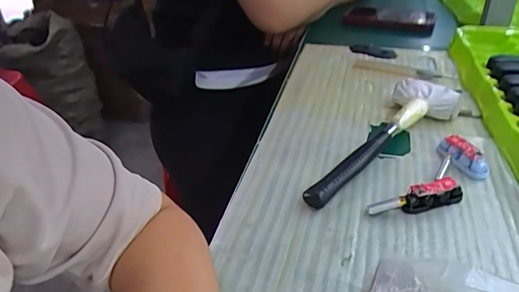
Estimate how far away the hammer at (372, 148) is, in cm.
46.1
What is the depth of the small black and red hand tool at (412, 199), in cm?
39.2
